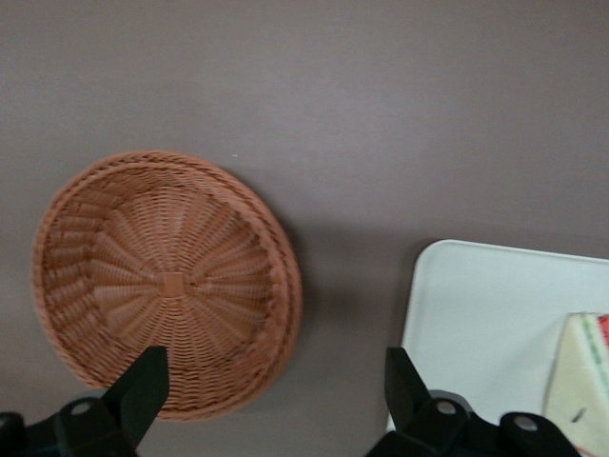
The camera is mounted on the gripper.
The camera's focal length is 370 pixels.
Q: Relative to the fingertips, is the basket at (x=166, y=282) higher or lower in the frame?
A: higher
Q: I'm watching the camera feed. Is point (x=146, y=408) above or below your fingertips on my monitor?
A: below
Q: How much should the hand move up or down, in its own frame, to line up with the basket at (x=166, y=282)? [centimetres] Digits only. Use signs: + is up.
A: -4.6
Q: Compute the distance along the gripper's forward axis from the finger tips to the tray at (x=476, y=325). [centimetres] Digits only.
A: 23.1
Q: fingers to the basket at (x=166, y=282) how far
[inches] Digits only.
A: 11.8
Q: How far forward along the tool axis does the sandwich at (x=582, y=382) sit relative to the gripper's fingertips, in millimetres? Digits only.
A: 203
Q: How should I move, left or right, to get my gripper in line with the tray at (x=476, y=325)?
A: right
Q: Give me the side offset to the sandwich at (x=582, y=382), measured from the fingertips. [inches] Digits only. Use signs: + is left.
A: -12.0
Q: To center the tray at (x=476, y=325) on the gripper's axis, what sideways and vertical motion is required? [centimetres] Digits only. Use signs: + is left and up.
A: [-20.1, -8.9]
